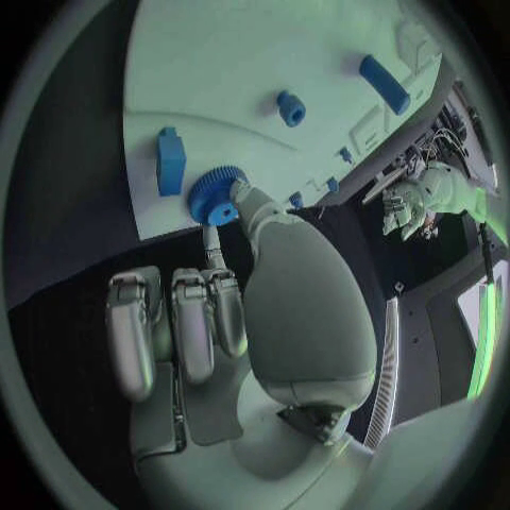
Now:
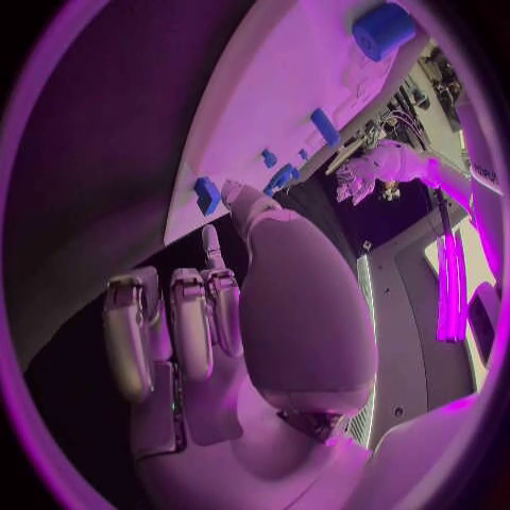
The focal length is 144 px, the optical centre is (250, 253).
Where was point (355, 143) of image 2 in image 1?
[394, 173]
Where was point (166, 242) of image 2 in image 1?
[141, 237]
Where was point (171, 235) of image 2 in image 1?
[146, 229]
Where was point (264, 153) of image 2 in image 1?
[279, 99]
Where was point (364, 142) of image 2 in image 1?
[405, 172]
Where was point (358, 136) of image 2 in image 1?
[398, 164]
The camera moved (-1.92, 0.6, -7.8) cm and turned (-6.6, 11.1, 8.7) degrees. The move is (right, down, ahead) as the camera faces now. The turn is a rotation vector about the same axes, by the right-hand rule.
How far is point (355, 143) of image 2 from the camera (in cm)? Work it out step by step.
Same point in image 1: (394, 173)
Lens distortion: too large to triangulate
Depth by eye ≈ 106.9 cm
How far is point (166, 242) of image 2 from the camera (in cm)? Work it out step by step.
Same point in image 1: (141, 237)
Lens distortion: too large to triangulate
Depth by eye ≈ 17.1 cm
